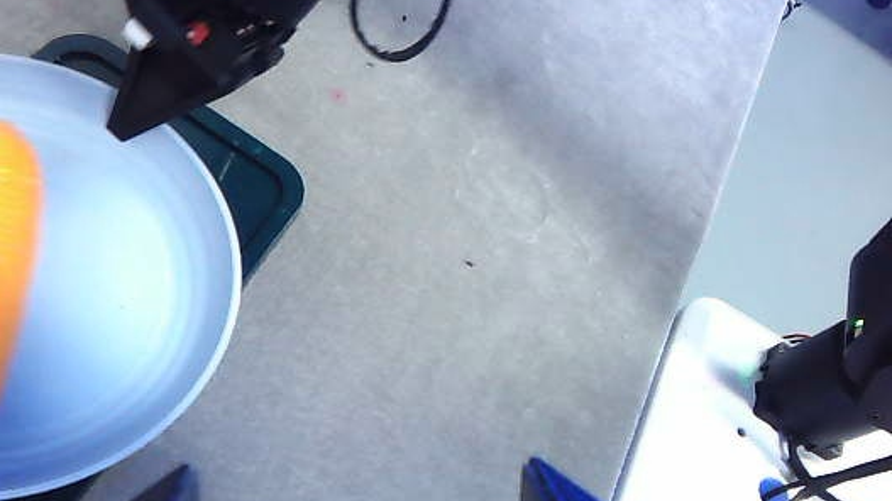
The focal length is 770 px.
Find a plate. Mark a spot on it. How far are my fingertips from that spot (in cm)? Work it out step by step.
Where the fingertips would meet: at (369, 483), depth ~ 12.3 cm
Plate: at (134, 297), depth ~ 37.4 cm
Forward = object depth - fingertip depth = 37.4 - 12.3 = 25.1 cm
Right of the fingertips ~ -11.2 cm
Down from the fingertips ~ -3.1 cm
Distance = sqrt(forward**2 + right**2 + down**2) = sqrt(25.1**2 + (-11.2)**2 + (-3.1)**2) = 27.7 cm
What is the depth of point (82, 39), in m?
0.438
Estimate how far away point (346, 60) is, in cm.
50.0
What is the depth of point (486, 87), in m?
0.527
